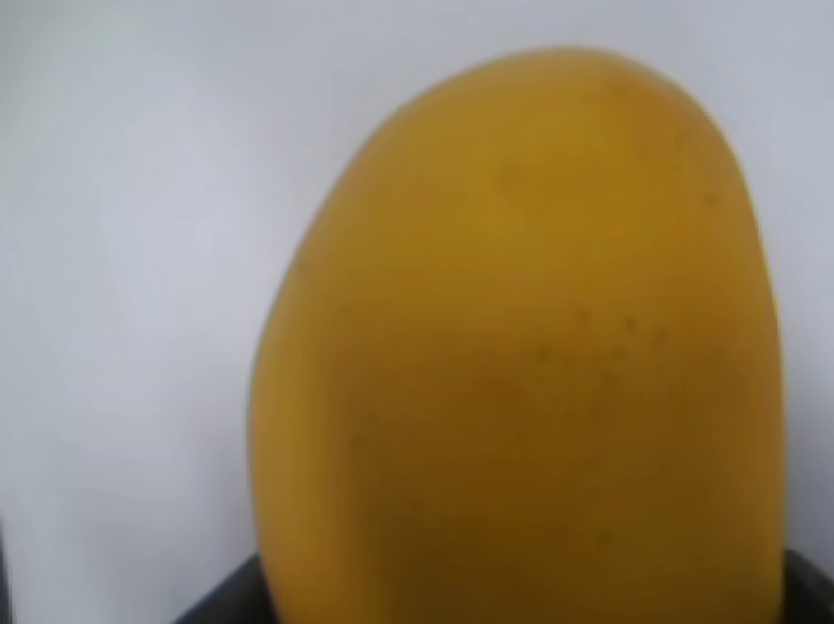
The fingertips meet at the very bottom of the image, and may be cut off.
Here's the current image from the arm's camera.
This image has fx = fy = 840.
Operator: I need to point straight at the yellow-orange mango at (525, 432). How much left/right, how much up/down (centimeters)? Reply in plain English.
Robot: Adjust 0.1 centimetres to the left and 3.9 centimetres up.
